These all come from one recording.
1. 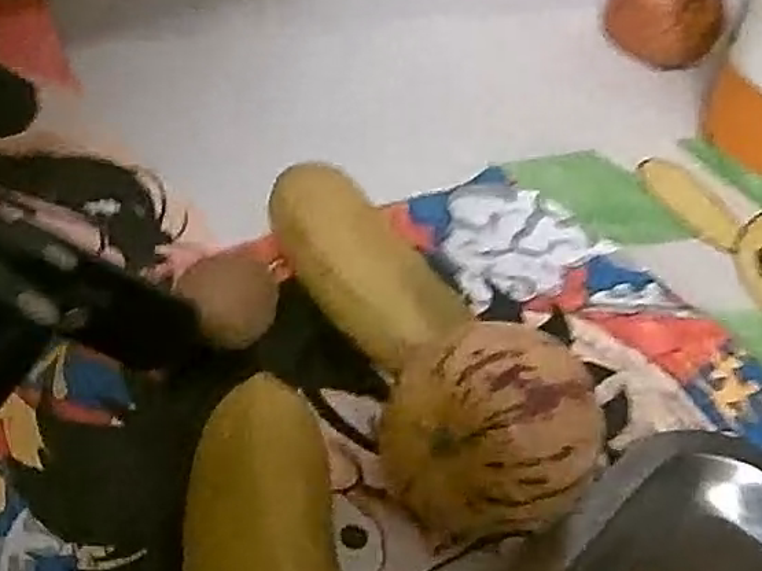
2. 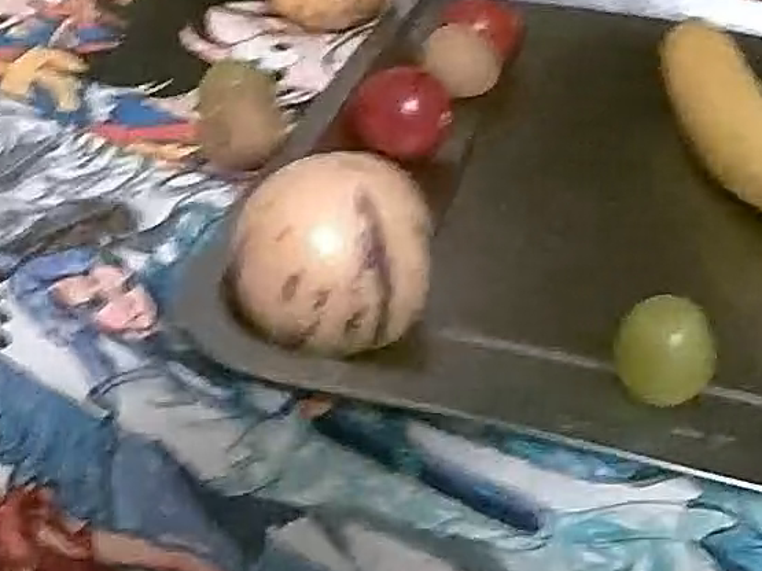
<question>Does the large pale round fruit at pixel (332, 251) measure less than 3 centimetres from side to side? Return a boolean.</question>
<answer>false</answer>
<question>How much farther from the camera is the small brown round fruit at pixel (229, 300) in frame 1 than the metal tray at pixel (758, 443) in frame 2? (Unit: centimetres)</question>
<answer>4.5 centimetres</answer>
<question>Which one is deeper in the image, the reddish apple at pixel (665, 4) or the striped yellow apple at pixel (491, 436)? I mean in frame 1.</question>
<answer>the reddish apple</answer>
